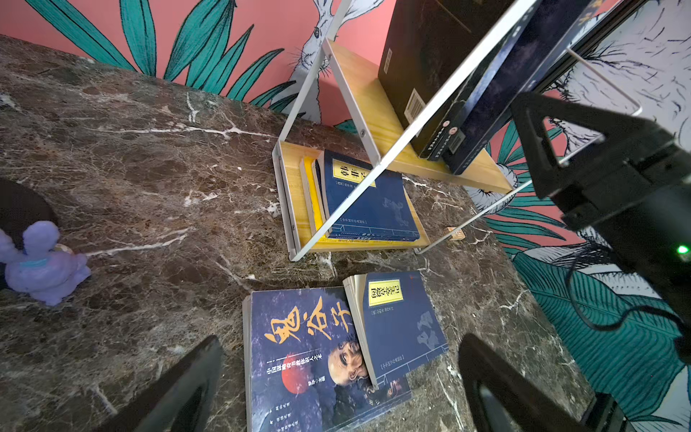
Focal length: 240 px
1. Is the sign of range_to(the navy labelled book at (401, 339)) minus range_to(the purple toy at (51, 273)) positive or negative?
positive
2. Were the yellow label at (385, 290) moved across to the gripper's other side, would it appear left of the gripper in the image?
yes
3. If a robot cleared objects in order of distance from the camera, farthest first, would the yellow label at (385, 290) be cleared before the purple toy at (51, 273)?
yes
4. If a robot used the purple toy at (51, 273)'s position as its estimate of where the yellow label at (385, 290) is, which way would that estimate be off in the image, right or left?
left
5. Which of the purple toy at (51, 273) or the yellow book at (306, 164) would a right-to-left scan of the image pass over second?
the purple toy
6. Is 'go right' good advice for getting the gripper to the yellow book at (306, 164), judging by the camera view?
no
